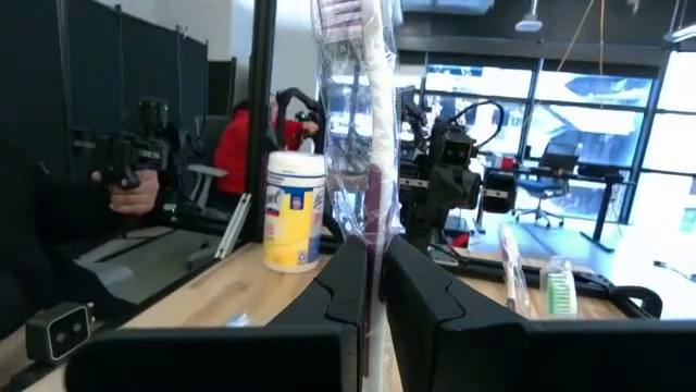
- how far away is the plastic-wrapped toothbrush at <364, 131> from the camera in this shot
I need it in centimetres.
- 11 centimetres
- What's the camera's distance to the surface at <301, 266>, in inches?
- 25 inches
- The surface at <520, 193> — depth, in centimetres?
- 430 centimetres
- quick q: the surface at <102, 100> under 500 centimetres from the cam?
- yep
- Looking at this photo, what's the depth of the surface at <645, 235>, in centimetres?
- 411 centimetres
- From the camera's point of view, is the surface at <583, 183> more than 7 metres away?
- nope
